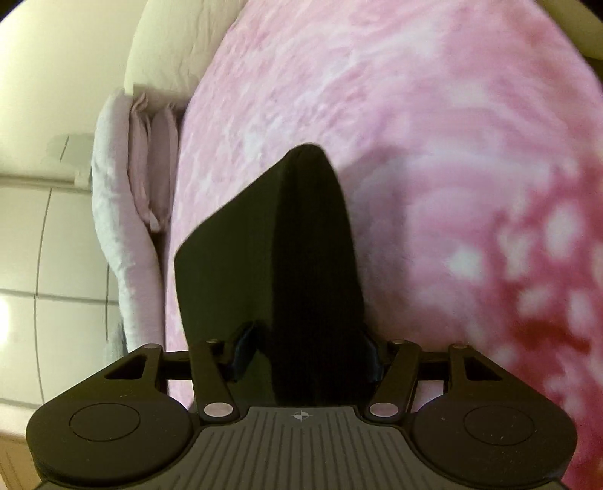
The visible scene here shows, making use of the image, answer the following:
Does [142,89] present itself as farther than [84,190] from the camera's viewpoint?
No

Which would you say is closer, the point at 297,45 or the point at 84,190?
the point at 297,45

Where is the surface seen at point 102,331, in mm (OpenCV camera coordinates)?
(-1462, 510, 1650)

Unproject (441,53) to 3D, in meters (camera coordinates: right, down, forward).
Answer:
(0.073, -0.110, 0.104)

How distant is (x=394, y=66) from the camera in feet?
0.43

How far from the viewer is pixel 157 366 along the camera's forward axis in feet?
0.24

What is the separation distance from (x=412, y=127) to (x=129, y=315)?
2.499 feet

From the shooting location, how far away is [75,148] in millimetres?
1178

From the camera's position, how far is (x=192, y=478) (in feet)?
0.12

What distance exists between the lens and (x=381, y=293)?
0.434ft

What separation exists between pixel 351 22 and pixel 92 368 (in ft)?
7.60

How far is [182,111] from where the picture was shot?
78.6 cm

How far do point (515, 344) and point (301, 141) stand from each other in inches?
7.77

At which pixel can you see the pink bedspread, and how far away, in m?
(414, 132), 0.121 m

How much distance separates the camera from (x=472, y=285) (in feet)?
0.31

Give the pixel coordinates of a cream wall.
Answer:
(56, 75)

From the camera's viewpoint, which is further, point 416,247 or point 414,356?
point 416,247

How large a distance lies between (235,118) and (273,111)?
0.14 meters

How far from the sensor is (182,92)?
28.35 inches
